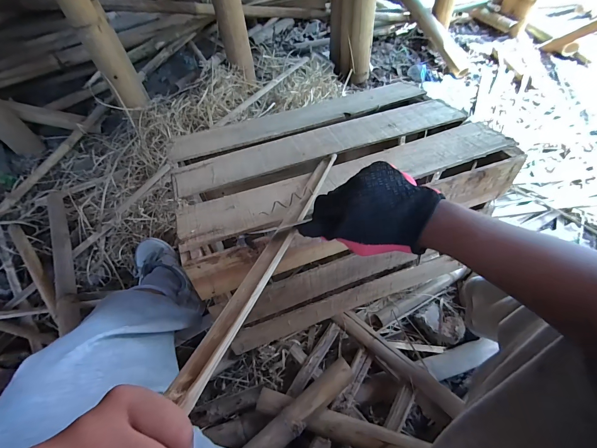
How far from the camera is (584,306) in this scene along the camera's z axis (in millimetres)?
249

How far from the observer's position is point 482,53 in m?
1.50

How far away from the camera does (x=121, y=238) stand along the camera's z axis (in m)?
0.91

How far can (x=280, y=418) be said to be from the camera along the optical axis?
532 millimetres

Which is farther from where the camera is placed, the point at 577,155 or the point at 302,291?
the point at 577,155

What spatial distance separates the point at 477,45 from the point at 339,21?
2.588ft

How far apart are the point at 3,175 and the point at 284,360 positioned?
1.20m

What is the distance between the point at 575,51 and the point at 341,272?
1835 millimetres

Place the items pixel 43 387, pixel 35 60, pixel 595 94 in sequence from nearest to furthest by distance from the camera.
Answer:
pixel 43 387 < pixel 35 60 < pixel 595 94

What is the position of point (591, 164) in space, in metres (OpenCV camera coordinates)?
(1.043, -0.211, 1.056)

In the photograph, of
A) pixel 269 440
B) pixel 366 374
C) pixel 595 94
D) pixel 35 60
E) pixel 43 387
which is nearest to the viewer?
pixel 43 387

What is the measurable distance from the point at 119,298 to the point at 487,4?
2184 mm

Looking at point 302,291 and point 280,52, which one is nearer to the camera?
point 302,291

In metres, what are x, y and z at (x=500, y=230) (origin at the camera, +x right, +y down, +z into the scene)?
(0.198, 0.007, 0.291)

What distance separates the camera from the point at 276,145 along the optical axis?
1.908 ft

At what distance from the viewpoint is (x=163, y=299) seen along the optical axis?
55.4 cm

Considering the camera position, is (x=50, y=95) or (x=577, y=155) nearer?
(x=577, y=155)

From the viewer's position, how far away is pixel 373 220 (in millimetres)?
300

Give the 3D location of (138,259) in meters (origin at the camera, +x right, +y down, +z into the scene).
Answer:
(-0.439, 0.098, 0.812)

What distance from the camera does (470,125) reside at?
57.7cm

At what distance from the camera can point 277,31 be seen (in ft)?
5.46

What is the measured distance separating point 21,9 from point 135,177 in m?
1.21

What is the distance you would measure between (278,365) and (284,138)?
1.625 feet
